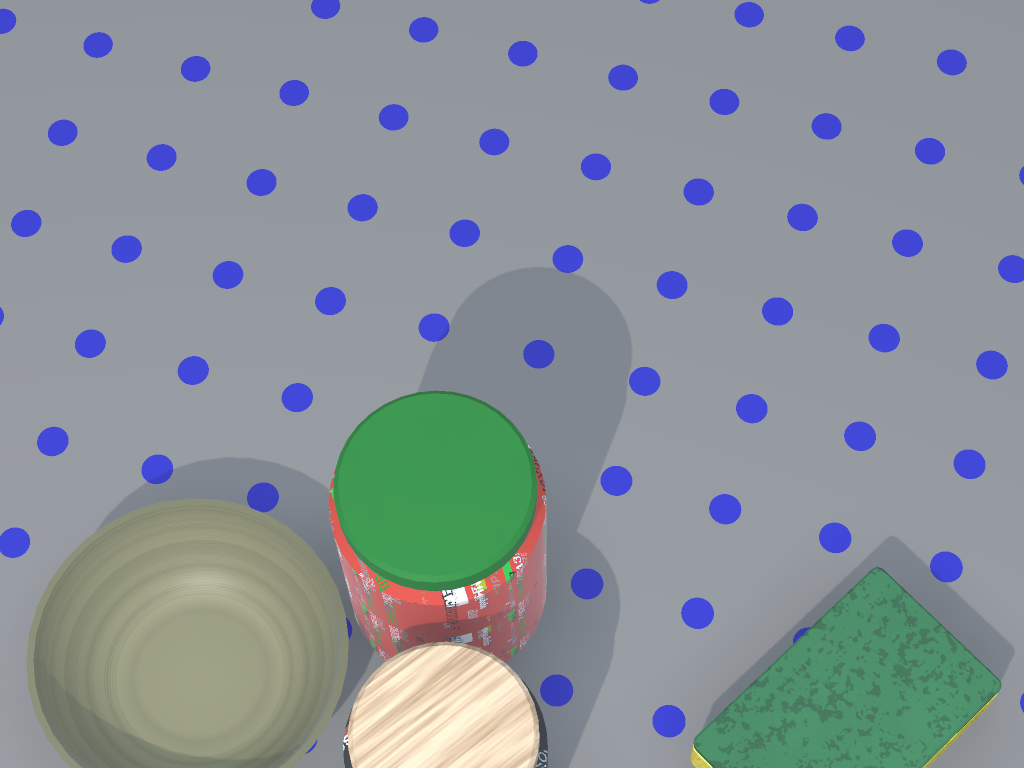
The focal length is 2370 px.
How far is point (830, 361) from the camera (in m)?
1.071
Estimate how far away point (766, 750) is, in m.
0.971
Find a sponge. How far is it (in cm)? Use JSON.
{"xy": [855, 691], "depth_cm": 98.0}
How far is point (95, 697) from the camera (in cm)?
100.5
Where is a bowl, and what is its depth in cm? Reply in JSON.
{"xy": [188, 642], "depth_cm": 102.1}
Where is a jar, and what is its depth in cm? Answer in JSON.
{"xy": [441, 526], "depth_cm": 90.1}
